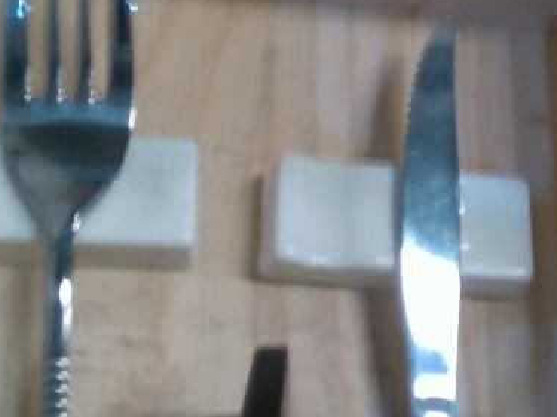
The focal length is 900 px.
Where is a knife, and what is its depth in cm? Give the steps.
Pixel: (430, 232)
Edge pixels: (398, 273), (458, 273)
Size in the image = 458 − 398 = 60 px
Physical size ≈ 1.6 cm
Distance from the camera = focal length × physical size / size in the image = 900 × 1.6 / 60 = 24.0 cm
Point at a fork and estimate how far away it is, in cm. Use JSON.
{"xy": [64, 143], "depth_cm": 22.4}
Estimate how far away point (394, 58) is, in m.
0.28
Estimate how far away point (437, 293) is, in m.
0.24
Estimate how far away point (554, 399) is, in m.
0.26
